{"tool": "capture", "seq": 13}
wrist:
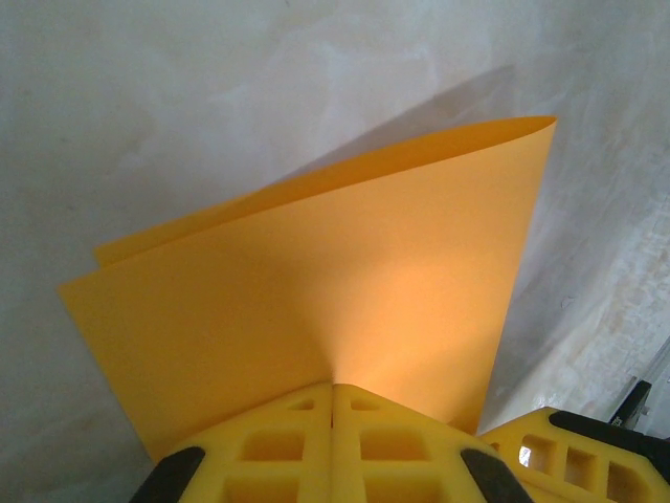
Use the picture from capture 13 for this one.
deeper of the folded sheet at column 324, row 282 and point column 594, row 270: point column 594, row 270
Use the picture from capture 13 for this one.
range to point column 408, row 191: 81 mm
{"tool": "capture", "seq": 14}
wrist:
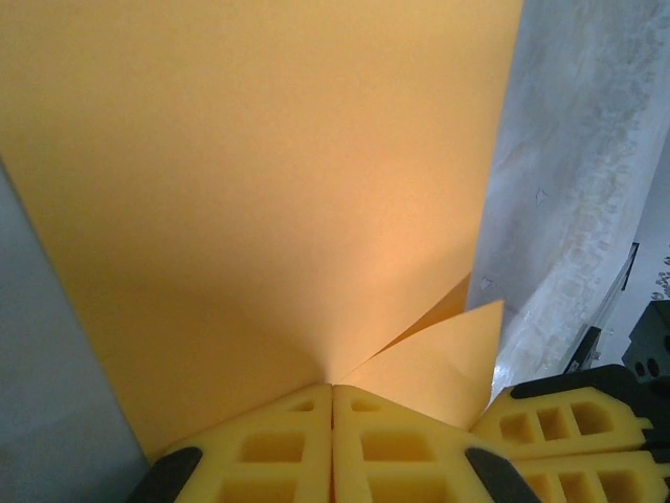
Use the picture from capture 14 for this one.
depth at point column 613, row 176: 289 mm
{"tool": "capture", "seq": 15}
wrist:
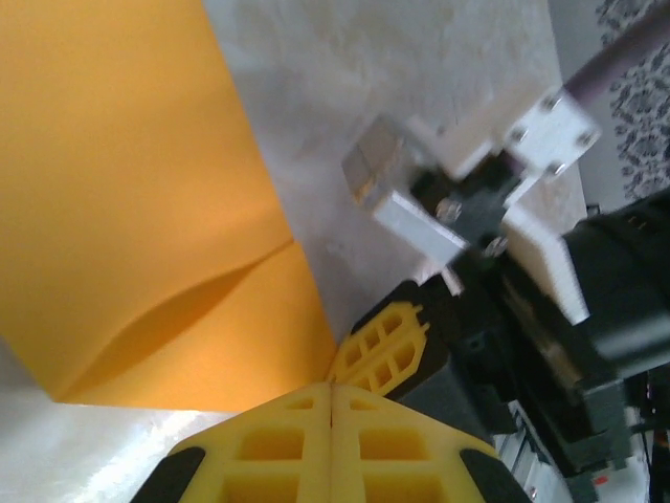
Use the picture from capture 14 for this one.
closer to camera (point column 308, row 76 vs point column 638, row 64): point column 308, row 76
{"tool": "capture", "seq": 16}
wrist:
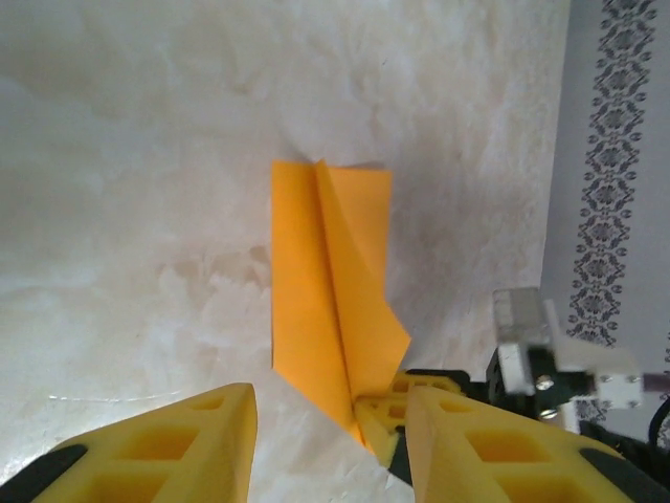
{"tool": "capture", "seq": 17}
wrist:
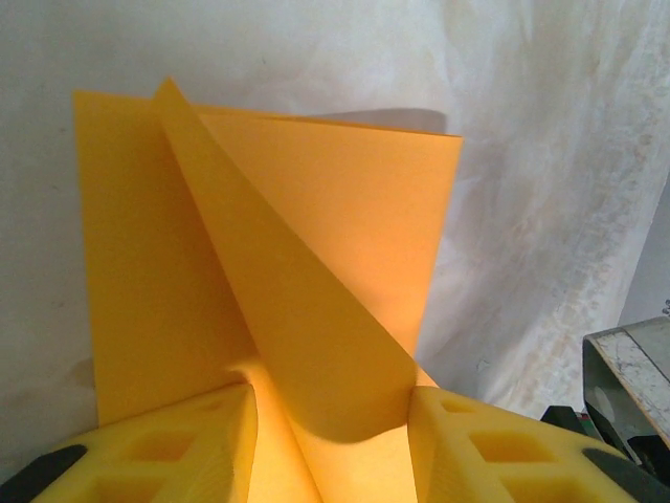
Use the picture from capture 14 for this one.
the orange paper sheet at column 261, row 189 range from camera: 64 mm
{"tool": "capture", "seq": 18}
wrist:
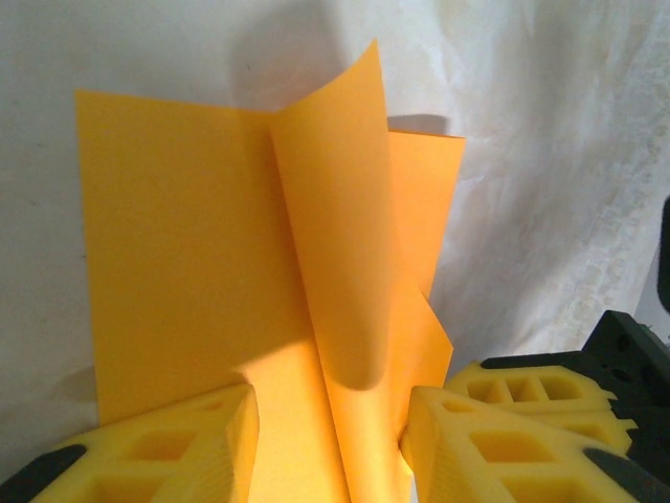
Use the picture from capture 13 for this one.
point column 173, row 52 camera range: 51 mm
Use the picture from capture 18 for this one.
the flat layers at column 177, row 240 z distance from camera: 71 mm
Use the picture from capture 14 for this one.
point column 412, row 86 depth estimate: 84 mm
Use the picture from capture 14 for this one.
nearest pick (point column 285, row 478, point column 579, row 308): point column 285, row 478
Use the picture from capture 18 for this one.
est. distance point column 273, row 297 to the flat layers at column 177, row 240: 26 mm
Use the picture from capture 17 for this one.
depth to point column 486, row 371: 207 mm
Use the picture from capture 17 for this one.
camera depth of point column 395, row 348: 85 mm
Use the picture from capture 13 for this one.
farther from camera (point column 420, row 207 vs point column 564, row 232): point column 564, row 232
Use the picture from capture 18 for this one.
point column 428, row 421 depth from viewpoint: 77 mm
